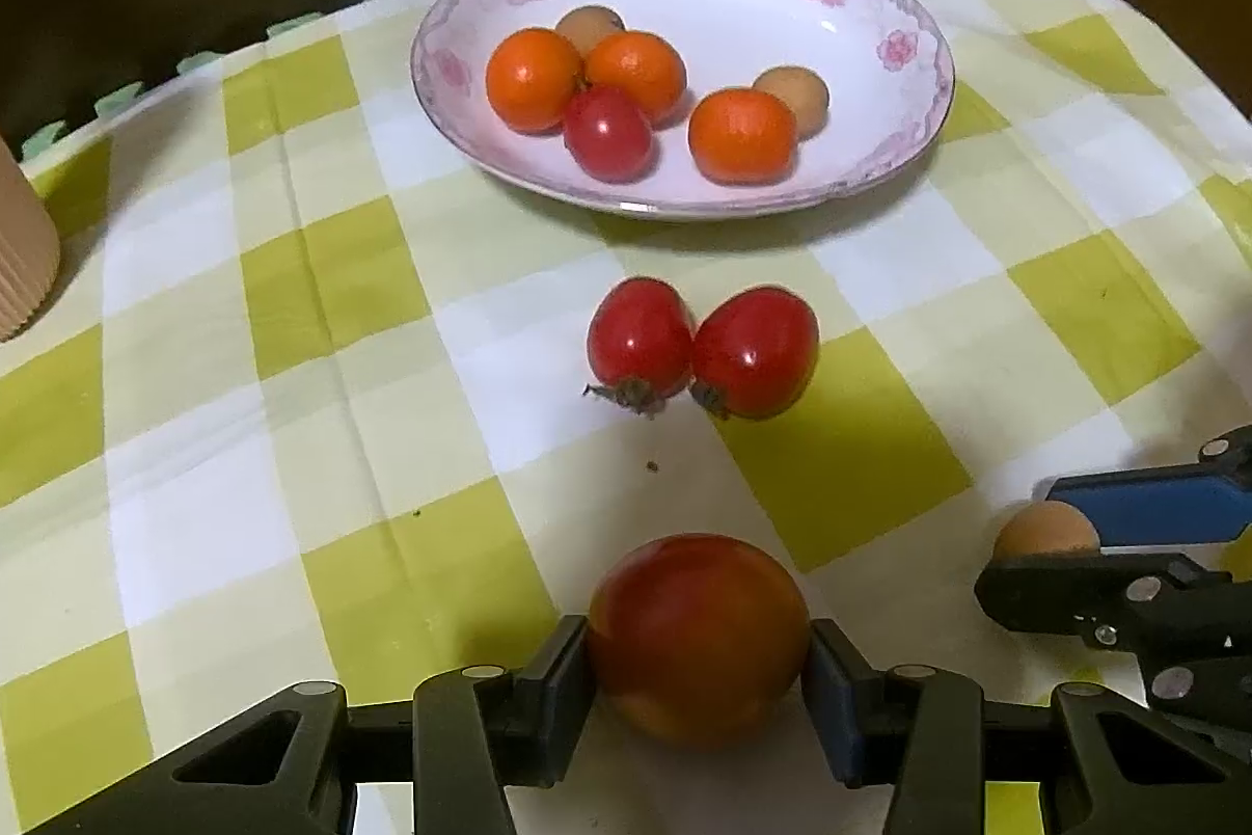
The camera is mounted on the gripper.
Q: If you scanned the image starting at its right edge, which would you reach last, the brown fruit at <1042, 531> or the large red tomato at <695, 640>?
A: the large red tomato
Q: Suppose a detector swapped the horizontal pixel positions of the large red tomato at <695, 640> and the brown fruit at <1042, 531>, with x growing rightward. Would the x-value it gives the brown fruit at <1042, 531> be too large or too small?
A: too small
